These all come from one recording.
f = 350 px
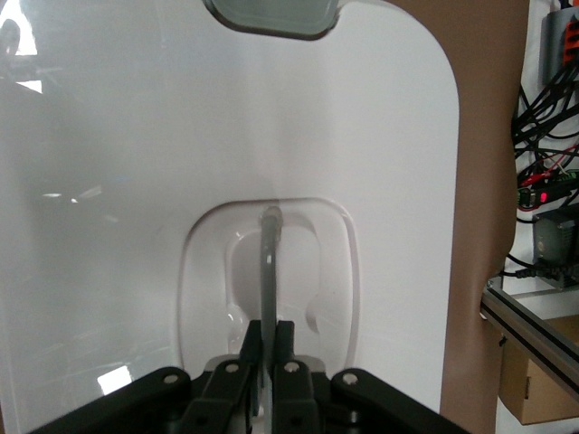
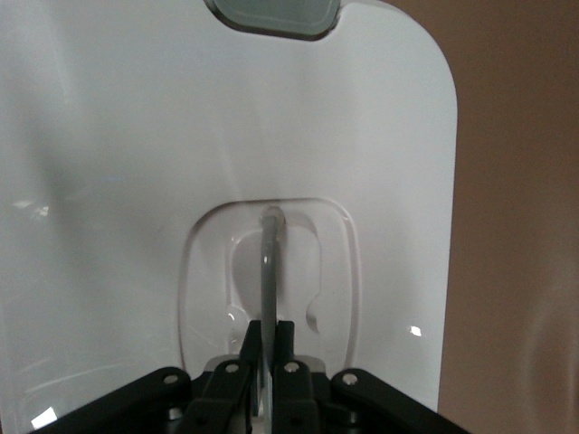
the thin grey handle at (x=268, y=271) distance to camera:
169 millimeters
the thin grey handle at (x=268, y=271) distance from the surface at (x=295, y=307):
41 millimeters
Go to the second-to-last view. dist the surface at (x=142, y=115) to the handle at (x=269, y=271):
97 millimeters
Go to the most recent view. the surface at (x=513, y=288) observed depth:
485 millimeters
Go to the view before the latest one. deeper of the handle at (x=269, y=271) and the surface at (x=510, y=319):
the surface at (x=510, y=319)
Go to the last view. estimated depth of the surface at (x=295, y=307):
199 millimeters
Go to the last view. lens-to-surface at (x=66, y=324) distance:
169 millimeters
